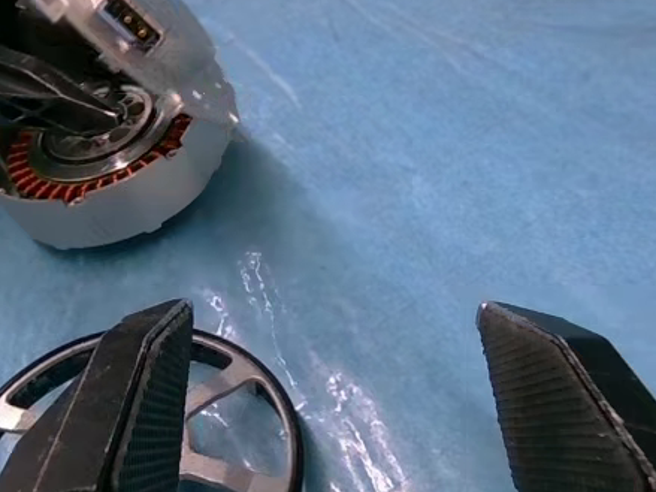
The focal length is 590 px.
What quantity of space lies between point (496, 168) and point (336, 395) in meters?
0.103

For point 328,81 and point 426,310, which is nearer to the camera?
point 426,310

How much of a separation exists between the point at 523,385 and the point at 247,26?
0.255 m

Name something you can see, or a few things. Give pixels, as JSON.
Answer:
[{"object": "rotor", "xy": [232, 464]}]

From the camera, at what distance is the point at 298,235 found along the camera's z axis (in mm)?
210

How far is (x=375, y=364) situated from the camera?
6.84 inches

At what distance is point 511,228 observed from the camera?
0.655ft

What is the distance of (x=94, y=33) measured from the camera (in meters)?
0.142

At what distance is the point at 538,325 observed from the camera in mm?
90

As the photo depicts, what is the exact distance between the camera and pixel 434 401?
0.539 feet

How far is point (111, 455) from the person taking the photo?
0.062 m

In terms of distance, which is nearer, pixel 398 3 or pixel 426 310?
pixel 426 310

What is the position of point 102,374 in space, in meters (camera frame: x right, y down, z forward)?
(-0.029, 0.017, 0.073)

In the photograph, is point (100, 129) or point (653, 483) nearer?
point (653, 483)

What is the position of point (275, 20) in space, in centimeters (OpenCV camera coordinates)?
(-2.6, -11.2, 29.7)

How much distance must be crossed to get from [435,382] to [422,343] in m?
0.013

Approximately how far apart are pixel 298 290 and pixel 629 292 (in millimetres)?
98

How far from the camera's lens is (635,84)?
23.4 centimetres
